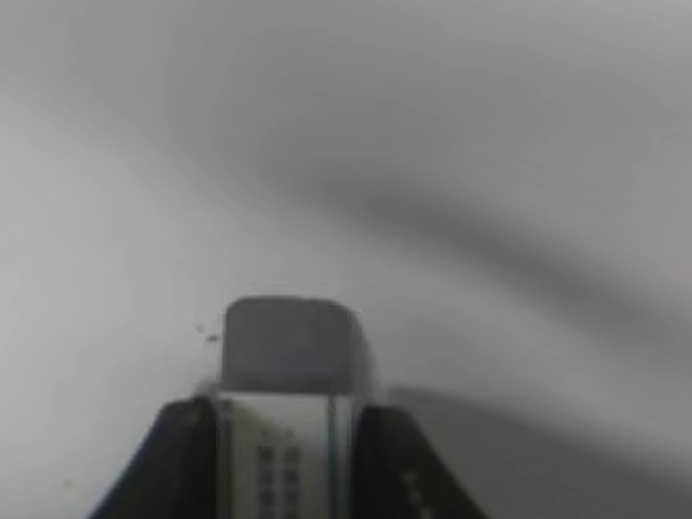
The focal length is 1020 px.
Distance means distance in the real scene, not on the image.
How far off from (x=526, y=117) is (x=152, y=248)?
51 mm

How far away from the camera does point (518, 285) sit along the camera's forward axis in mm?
133

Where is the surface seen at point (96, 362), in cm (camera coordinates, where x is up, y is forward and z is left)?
(-1.3, 13.1, 3.2)

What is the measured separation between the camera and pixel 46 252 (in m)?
0.131

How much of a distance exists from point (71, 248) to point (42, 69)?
24 millimetres

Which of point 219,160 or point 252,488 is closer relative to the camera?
point 252,488

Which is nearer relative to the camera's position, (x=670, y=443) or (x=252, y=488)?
(x=252, y=488)

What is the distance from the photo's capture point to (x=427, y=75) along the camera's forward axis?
0.439 ft

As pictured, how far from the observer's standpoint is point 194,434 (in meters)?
0.107

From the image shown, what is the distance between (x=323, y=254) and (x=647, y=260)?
41 millimetres

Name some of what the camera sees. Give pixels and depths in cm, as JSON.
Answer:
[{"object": "eraser", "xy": [291, 347], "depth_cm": 12.2}]

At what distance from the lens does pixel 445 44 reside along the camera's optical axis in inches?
5.27

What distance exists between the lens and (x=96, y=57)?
0.435 ft

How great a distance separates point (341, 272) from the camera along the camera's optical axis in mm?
133

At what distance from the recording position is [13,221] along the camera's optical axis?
131 millimetres

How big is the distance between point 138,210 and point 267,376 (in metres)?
0.030

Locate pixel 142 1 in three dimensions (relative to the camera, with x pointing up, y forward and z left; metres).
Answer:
(0.034, 0.133, 0.027)
